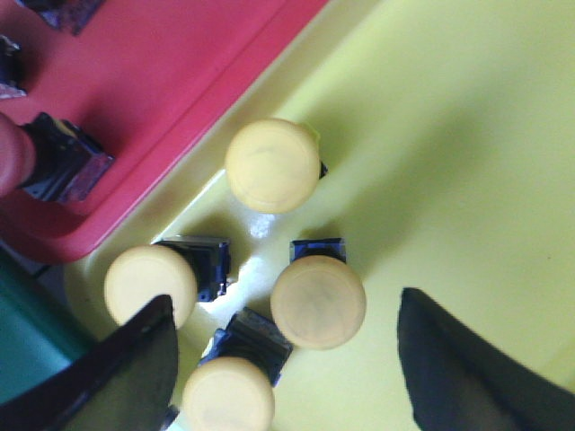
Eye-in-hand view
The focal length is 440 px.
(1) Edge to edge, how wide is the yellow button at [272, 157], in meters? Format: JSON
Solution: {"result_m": 0.038}
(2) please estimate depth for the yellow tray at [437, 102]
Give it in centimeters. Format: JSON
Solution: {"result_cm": 24.1}
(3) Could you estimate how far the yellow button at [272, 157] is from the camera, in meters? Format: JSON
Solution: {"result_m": 0.174}
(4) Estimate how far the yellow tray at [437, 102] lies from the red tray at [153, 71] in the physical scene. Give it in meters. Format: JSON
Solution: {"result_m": 0.159}
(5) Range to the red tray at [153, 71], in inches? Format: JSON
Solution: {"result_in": 9.9}
